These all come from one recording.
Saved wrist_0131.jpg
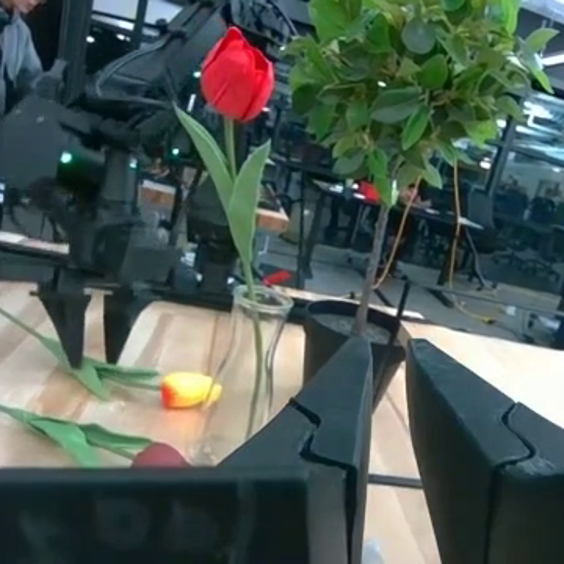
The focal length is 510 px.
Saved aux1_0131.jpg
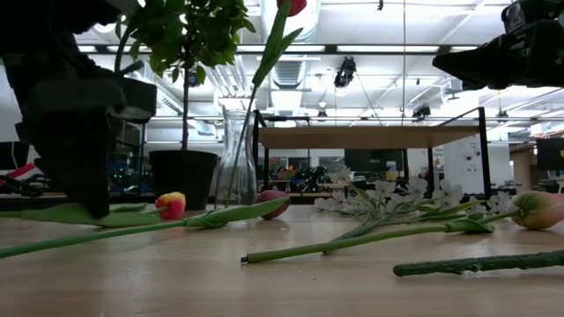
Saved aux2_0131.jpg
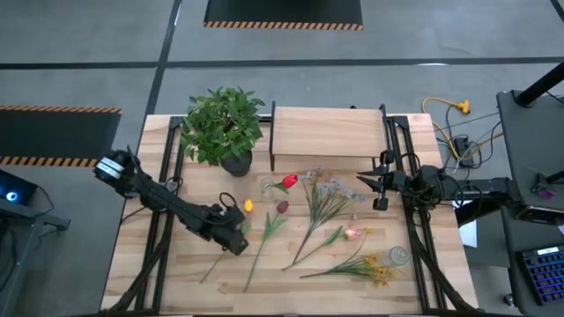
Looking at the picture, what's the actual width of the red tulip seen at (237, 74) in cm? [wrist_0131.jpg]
In reality, the red tulip seen at (237, 74) is 4.1 centimeters wide.
